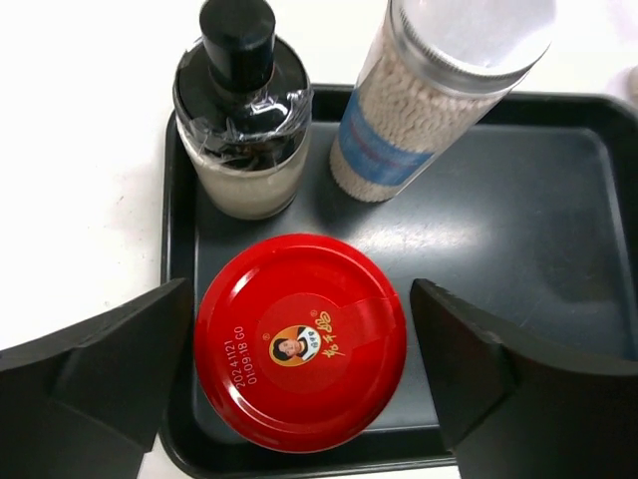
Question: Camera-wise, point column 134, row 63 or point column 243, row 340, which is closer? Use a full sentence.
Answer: Between point column 134, row 63 and point column 243, row 340, the lens is nearest to point column 243, row 340.

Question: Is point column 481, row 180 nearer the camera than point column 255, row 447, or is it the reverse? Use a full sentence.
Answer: Depth-wise, of point column 481, row 180 and point column 255, row 447, the nearer is point column 255, row 447.

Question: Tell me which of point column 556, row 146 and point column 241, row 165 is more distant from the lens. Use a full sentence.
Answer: Looking at point column 556, row 146 and point column 241, row 165, the one further back is point column 556, row 146.

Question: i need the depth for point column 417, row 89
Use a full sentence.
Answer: Point column 417, row 89 sits 144 mm from the camera.

